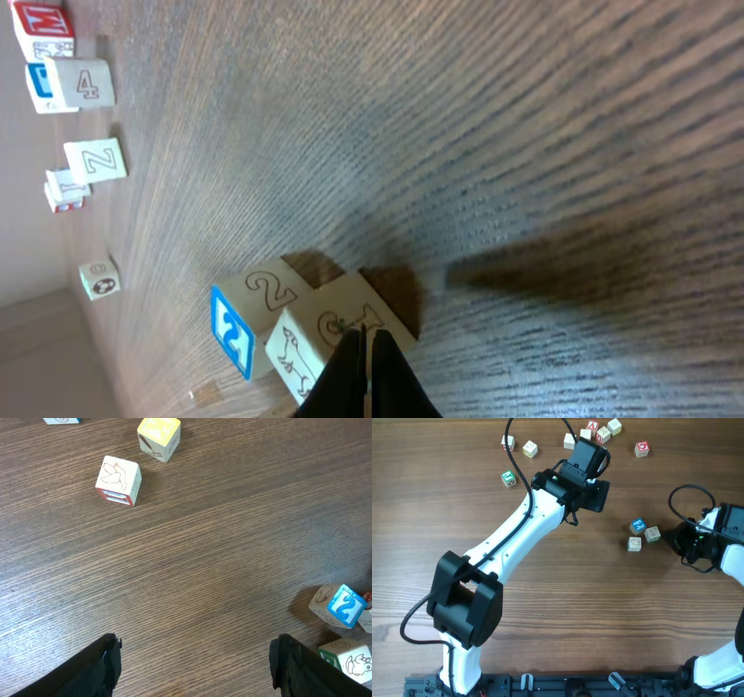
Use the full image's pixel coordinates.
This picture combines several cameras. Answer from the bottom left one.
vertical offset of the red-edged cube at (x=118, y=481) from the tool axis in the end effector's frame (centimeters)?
The gripper's vertical error to the red-edged cube at (x=118, y=481), expressed in its own frame, is 3.7 centimetres up.
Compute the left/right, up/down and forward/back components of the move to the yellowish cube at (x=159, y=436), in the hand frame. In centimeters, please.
Reaching the yellowish cube at (x=159, y=436) means the fingers travel 3.6 centimetres to the left, 7.1 centimetres up and 17.6 centimetres forward.
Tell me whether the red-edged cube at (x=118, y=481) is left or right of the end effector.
From the hand's current position, the red-edged cube at (x=118, y=481) is to the left.
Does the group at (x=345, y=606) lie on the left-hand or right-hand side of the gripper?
With the gripper as reference, the group at (x=345, y=606) sits to the right.
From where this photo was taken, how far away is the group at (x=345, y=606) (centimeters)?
From the viewpoint of this photo, the group at (x=345, y=606) is 21.8 centimetres away.
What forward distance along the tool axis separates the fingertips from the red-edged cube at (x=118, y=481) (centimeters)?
The remaining forward travel before the fingers are even with the red-edged cube at (x=118, y=481) is 14.8 centimetres.
